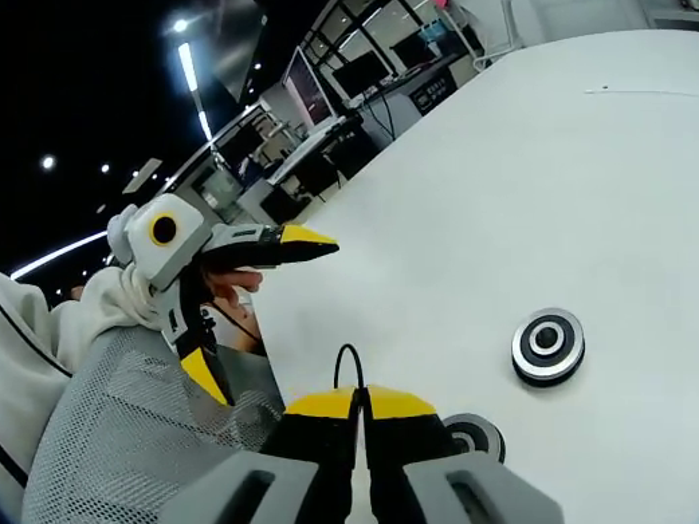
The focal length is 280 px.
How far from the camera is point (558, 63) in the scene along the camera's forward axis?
0.392m

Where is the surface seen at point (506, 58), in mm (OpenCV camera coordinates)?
(551, -711, 689)

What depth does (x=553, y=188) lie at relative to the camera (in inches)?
8.16

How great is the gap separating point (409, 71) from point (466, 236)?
2687mm

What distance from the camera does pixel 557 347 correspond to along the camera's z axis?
0.357 ft

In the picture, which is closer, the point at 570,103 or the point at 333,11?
the point at 570,103

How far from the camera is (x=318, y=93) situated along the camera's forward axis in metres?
0.679

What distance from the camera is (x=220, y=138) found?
16.094ft

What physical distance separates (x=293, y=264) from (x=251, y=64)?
0.622m

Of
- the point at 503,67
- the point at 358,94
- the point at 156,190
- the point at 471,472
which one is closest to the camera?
the point at 471,472

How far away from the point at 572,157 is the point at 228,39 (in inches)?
34.33

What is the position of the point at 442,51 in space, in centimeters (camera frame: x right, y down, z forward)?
(84.9, -192.8, 197.8)

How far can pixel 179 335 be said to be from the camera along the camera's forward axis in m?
0.183

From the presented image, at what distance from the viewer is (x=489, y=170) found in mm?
299

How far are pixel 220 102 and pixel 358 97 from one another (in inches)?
126.60

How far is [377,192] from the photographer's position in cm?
46.5

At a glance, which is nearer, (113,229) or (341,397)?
(341,397)

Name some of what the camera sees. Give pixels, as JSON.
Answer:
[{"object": "thin black rubber ring", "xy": [348, 366]}]
